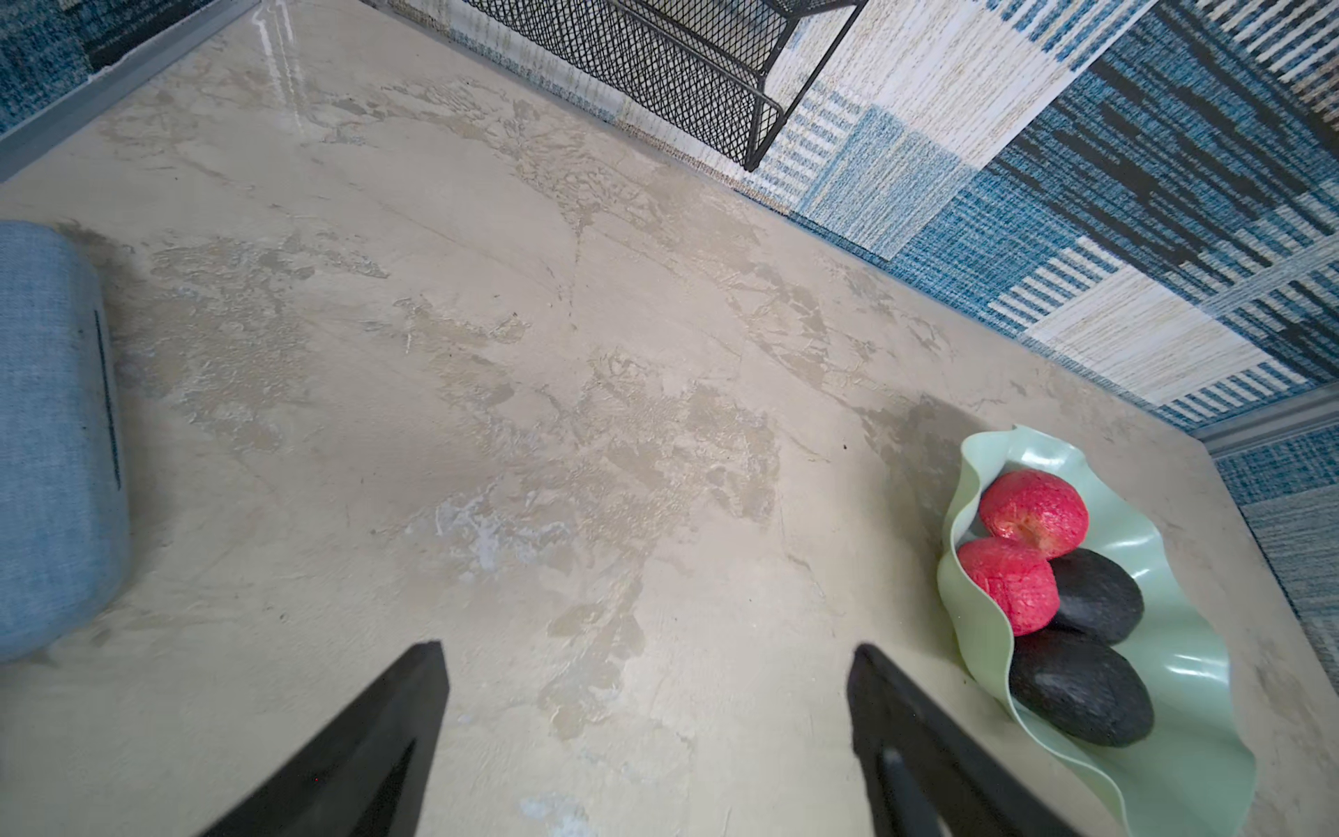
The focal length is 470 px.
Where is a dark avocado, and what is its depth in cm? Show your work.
Pixel: (1071, 678)
Edge pixels: (1060, 729), (1103, 644)
Size in the image = √((1103 - 1060)² + (729 - 644)²) = 95 px
Physical size ≈ 5.6 cm
Distance = focal length × physical size / size in the image = 470 × 5.6 / 95 = 27.7 cm
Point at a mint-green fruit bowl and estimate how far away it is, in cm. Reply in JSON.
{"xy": [1174, 782], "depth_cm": 27.9}
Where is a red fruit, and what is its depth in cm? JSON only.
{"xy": [1006, 568], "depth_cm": 29.3}
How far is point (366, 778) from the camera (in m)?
0.07
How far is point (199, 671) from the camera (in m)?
0.17
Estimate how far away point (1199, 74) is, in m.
0.37
